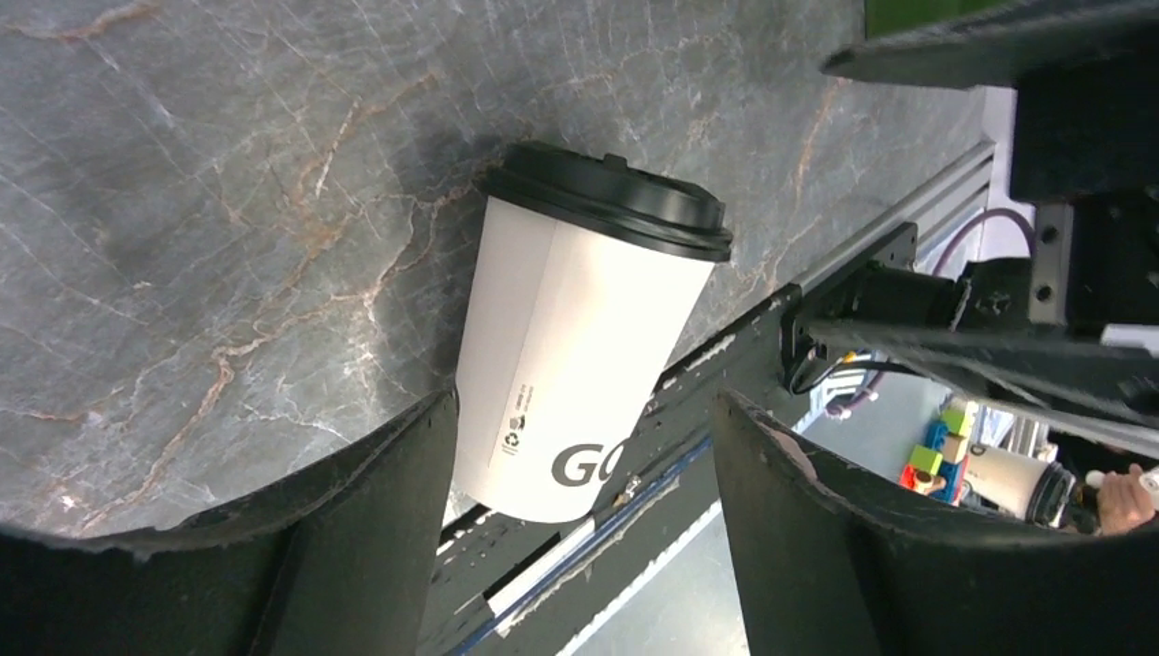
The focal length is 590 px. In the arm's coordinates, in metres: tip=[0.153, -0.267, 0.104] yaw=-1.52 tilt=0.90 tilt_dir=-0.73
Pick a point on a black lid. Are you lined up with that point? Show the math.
Black lid: pixel (633, 205)
Spot straight below the gripper: (408, 323)
Gap right in the image ≈ 0.036 m
Gap up in the image ≈ 0.045 m
Image right, in the arm's axes = (cos(yaw), sin(yaw)) = (cos(-1.52), sin(-1.52)) = (0.051, -0.999)
Image up, in the arm's axes = (-sin(yaw), cos(yaw)) = (0.999, 0.051)
Move = gap right · image right + gap up · image up = 0.036 · (0.051, -0.999) + 0.045 · (0.999, 0.051) = (0.047, -0.034) m
New position = tip + move = (0.153, -0.267) + (0.047, -0.034) = (0.200, -0.301) m
Distance to move = √(0.047² + (-0.034)²) = 0.058 m
Lined up (within 0.02 m)? 0.058 ≥ 0.02, so no
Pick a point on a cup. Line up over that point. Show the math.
Cup: pixel (606, 238)
Spot straight below the gripper: (408, 323)
Gap right in the image ≈ 0.027 m
Gap up in the image ≈ 0.037 m
Image right, in the arm's axes = (cos(yaw), sin(yaw)) = (cos(-1.52), sin(-1.52)) = (0.051, -0.999)
Image up, in the arm's axes = (-sin(yaw), cos(yaw)) = (0.999, 0.051)
Move = gap right · image right + gap up · image up = 0.027 · (0.051, -0.999) + 0.037 · (0.999, 0.051) = (0.038, -0.025) m
New position = tip + move = (0.153, -0.267) + (0.038, -0.025) = (0.191, -0.292) m
Distance to move = √(0.038² + (-0.025)²) = 0.045 m
Lined up before the move (within 0.02 m)? 0.045 ≥ 0.02, so no
